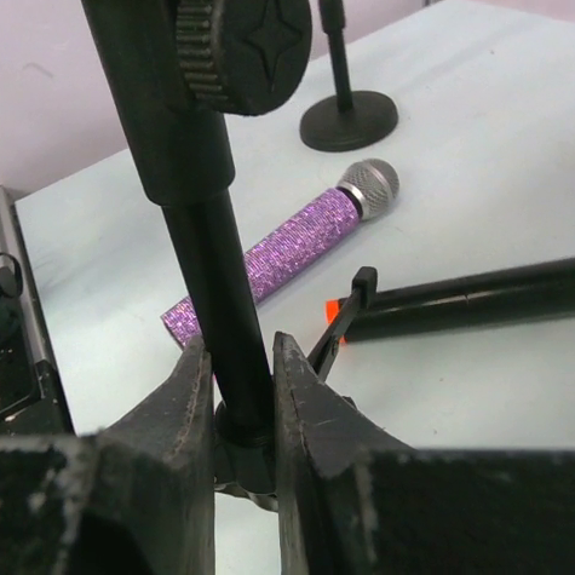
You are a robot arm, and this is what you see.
fingertip distance (the purple microphone at (277, 253)) ... 272 millimetres.
the tripod stand at (217, 272) depth (from camera) ... 110 millimetres.
